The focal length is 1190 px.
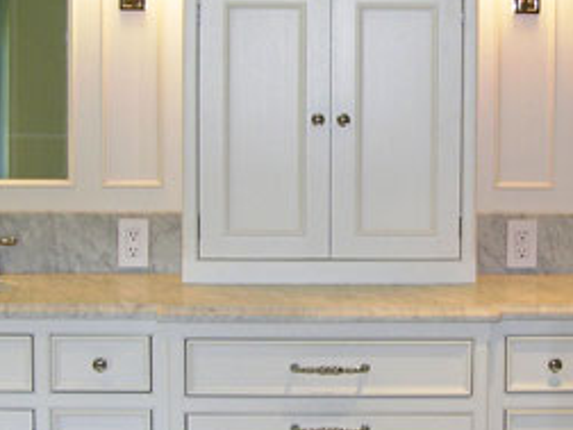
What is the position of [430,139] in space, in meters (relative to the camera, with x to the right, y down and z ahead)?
(0.37, -0.19, 3.00)

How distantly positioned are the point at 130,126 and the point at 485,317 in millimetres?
1154

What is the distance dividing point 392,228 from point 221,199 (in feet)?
1.45

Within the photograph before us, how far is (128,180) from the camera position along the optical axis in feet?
10.9

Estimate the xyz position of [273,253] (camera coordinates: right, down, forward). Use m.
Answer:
(-0.03, 0.10, 3.06)

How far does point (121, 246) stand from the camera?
10.9ft

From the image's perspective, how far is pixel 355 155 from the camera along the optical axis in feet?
9.91

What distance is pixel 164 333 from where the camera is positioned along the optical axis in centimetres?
285

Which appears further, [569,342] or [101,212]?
[101,212]

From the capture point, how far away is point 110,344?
288 cm

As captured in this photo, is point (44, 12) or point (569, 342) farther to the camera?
point (44, 12)

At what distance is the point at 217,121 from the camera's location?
3027 mm

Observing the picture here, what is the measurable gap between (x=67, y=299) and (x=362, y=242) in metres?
0.74

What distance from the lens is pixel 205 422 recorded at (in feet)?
9.36

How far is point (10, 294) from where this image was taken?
10.1ft

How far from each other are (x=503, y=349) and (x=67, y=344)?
103 cm

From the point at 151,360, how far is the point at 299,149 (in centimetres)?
64

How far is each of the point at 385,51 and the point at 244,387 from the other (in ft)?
2.96

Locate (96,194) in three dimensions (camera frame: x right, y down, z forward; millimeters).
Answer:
(-518, -59, 3337)

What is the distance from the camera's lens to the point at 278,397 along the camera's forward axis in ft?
9.31
